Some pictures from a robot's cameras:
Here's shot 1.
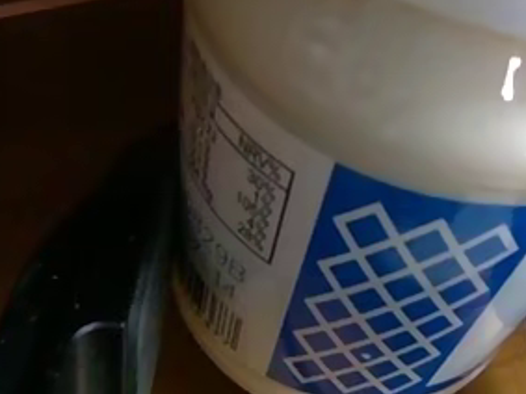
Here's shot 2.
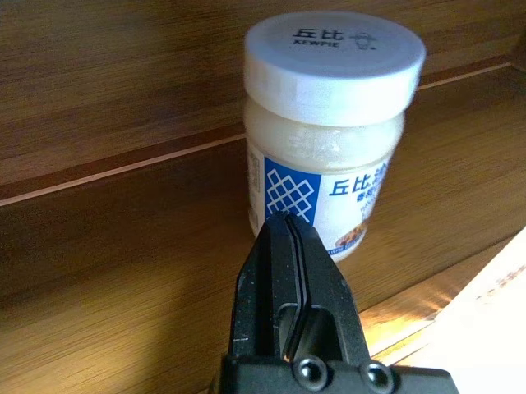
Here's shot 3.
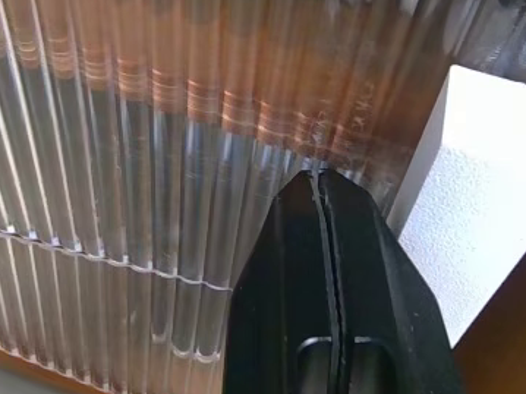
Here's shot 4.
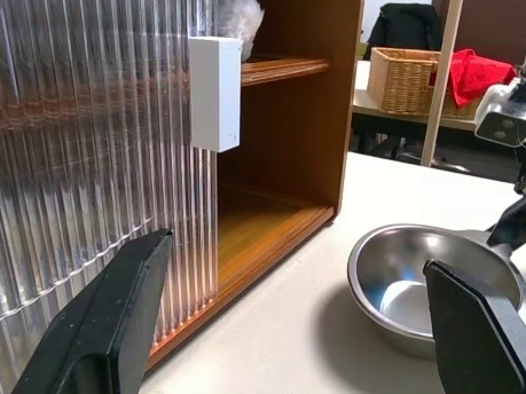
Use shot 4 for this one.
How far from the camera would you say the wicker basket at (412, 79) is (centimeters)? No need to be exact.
108 cm
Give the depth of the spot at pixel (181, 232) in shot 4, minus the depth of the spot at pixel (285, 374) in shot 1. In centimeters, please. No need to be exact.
17 cm
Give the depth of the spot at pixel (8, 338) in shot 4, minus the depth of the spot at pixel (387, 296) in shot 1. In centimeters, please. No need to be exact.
11 cm
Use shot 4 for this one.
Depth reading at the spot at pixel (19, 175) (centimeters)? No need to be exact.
18 cm
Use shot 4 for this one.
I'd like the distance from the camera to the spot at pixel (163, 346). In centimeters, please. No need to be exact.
27 cm
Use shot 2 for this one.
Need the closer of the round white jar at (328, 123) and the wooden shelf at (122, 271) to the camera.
the round white jar
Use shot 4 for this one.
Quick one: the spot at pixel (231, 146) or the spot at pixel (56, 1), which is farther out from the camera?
the spot at pixel (231, 146)
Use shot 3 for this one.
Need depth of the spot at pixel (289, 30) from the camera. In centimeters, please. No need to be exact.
9 cm
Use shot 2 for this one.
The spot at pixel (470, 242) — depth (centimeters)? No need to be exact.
18 cm
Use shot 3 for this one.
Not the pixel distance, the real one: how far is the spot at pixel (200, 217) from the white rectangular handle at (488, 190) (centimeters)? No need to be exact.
7 cm
